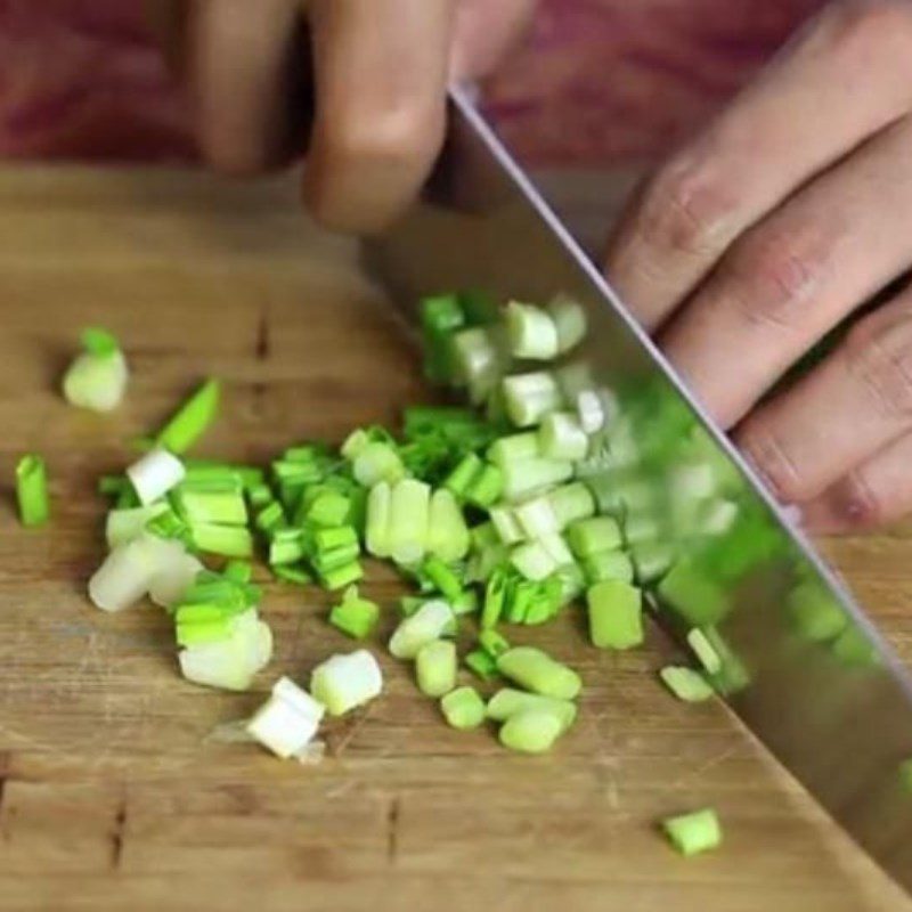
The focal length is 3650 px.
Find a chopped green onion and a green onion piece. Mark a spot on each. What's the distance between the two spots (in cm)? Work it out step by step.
Chopped green onion: pixel (539, 673), depth: about 49.2 cm
Green onion piece: pixel (529, 701), depth: about 49.0 cm
Difference in the image plane: about 0.4 cm
Depth difference = 49.2 - 49.0 = 0.2 cm
Distance = sqrt(difference in the image plane^2 + depth difference^2) = sqrt(0.4^2 + 0.2^2) = 0.4 cm
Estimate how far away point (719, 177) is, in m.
0.51
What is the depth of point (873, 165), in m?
0.51
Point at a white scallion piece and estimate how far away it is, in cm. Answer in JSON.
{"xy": [286, 719], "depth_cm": 48.4}
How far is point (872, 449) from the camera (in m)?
0.50
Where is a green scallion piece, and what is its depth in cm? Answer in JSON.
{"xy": [192, 418], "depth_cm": 52.9}
